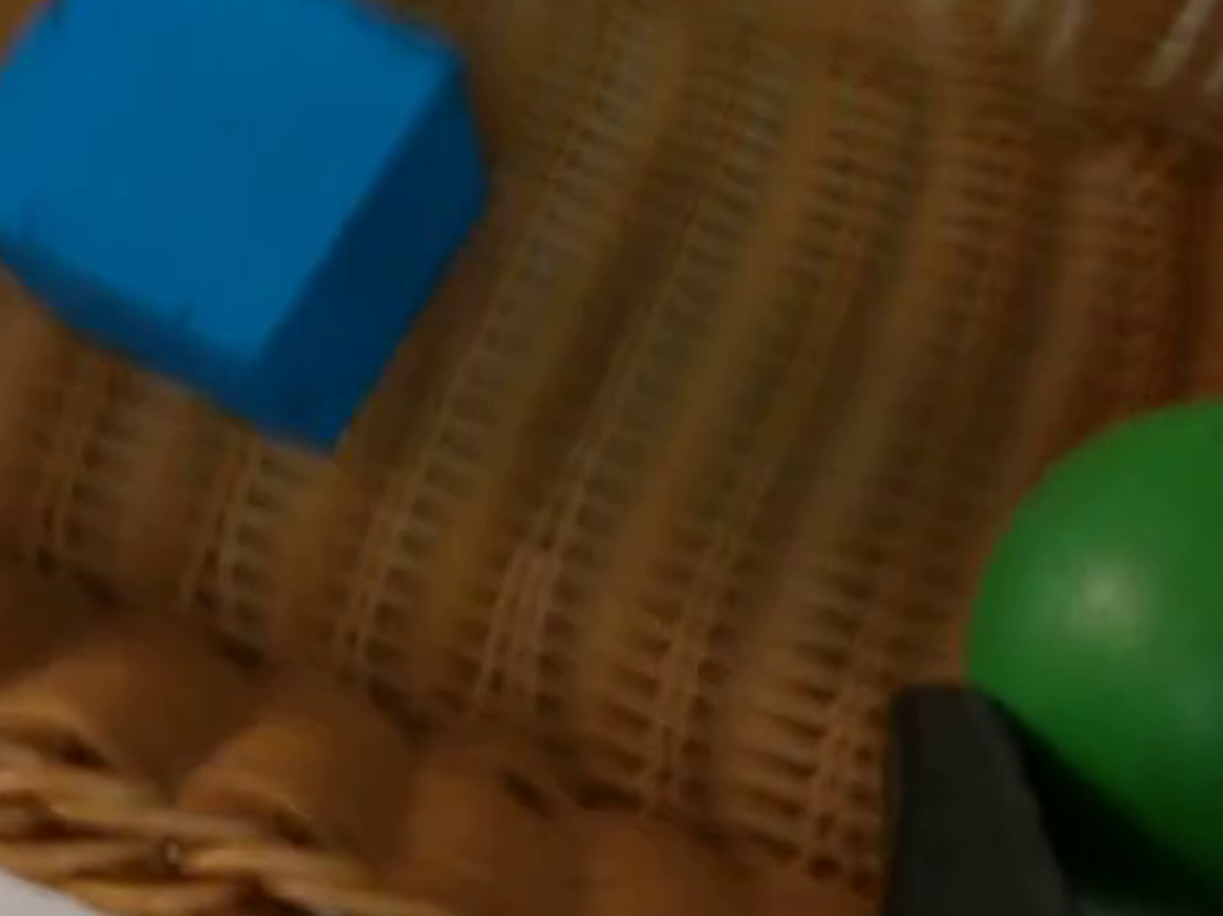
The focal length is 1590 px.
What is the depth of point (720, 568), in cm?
23.5
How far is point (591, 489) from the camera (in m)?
0.240
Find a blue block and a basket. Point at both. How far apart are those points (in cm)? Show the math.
Blue block: pixel (224, 164), depth ~ 19.8 cm
Basket: pixel (967, 101), depth ~ 26.6 cm
Offset in the image plane ~ 10.6 cm
Depth offset = 26.6 - 19.8 = 6.8 cm
Total distance = sqrt(offset in the image plane**2 + depth offset**2) = sqrt(10.6**2 + 6.8**2) = 12.6 cm
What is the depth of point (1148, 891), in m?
0.113
